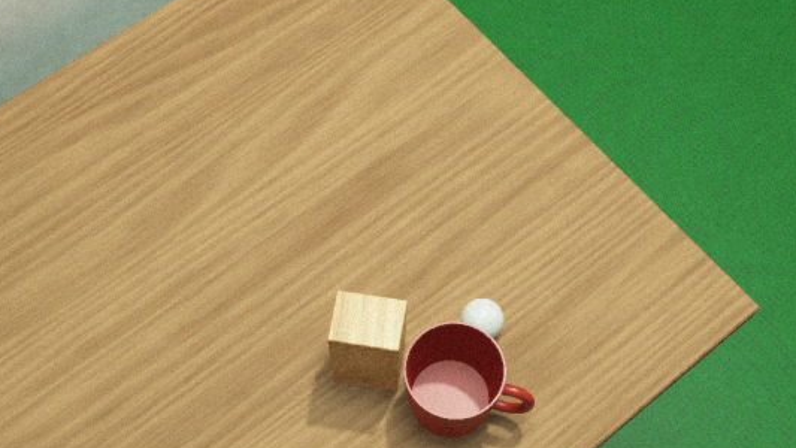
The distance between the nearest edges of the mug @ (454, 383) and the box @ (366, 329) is 5 millimeters.
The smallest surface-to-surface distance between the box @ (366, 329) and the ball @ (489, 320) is 53 millimeters.
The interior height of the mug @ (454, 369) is 79 millimeters.
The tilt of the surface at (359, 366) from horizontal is 90 degrees.
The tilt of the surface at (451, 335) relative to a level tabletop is 86 degrees.
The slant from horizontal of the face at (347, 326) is 0 degrees.
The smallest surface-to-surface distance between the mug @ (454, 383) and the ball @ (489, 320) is 16 millimeters.
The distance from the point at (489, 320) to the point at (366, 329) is 136 millimeters.
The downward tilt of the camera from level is 64 degrees.
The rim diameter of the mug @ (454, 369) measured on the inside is 83 millimeters.
